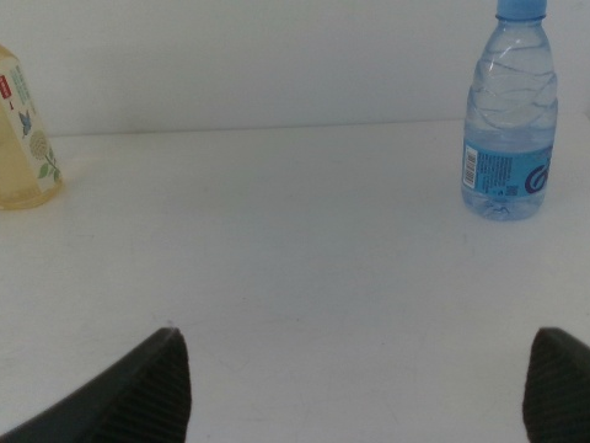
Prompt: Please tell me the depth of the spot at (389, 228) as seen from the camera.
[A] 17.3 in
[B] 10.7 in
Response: A

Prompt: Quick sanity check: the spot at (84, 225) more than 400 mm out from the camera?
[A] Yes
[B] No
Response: A

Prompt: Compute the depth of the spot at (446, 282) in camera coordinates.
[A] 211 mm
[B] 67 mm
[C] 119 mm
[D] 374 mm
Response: D

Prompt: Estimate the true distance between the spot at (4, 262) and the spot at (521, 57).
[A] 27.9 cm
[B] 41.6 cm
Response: B

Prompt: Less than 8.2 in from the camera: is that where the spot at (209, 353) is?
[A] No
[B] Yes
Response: A

